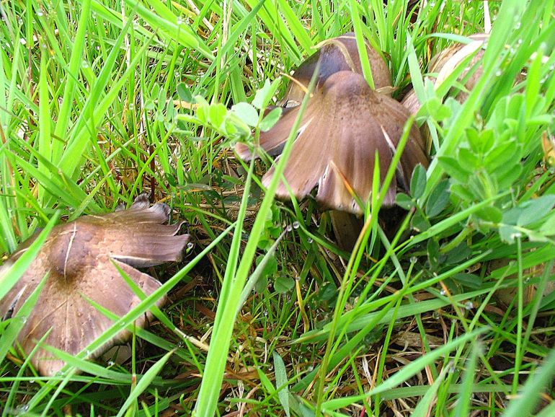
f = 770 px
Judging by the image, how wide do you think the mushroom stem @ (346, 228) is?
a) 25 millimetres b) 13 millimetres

b

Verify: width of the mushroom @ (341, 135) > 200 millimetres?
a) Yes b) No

b

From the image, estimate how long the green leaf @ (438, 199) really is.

14 millimetres

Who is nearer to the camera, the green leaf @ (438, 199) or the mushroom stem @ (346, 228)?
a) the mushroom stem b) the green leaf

b

